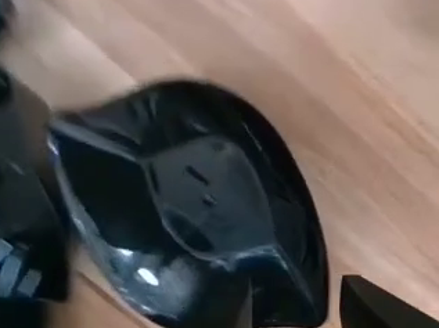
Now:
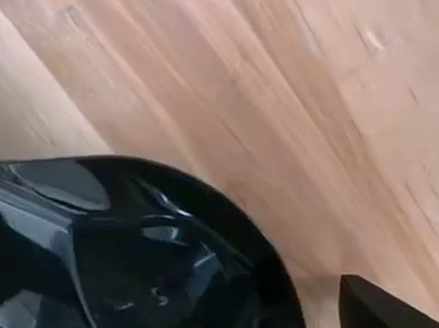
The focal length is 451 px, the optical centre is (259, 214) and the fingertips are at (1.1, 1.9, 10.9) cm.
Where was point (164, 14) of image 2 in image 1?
out of view
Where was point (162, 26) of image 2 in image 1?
[167, 1]
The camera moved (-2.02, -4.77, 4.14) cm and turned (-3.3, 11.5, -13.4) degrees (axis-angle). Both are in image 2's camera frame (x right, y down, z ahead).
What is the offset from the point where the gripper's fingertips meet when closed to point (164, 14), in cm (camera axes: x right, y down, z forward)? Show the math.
Match in image 1: out of view, so can't triangulate
Depth by eye ≈ 9.7 cm
Right of the camera = (x - centre x) × depth / focal length = (164 - 259) × 9.7 / 451 = -2.0 cm
Down from the camera = (y - centre y) × depth / focal length = (14 - 214) × 9.7 / 451 = -4.3 cm
Offset = (right, down, depth) - fingertips = (-2.0, -4.3, 9.7) - (1.1, 1.9, 10.9) = (-3.1, -6.2, -1.2) cm
Between the fingers? no
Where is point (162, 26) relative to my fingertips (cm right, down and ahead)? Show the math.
Match in image 1: (167, 1)
Lens distortion: small
Corrected for the turn = (167, 1) rotated by (3.3, -11.5, 13.4) degrees = (125, -72)
Disparity in y = -72 - 26 = -98 px
Pixels from centre = -72 - 214 = -286 px
Depth = (focal length × move down - pixels from centre × move ahead) / disparity = (451 × (-4.77) - (-286) × 4.14) / (-98) = (-2151.27 - (-1184.04)) / (-98) = -967.23 / (-98) = 9.9 cm
Right of the camera = (x - centre x) × depth / focal length = (162 - 259) × 9.9 / 451 = -2.1 cm
Down from the camera = (y - centre y) × depth / focal length = (26 - 214) × 9.9 / 451 = -4.1 cm
Offset = (right, down, depth) - fingertips = (-2.1, -4.1, 9.9) - (1.1, 1.9, 10.9) = (-3.2, -6.0, -1.0) cm
Between the fingers? no
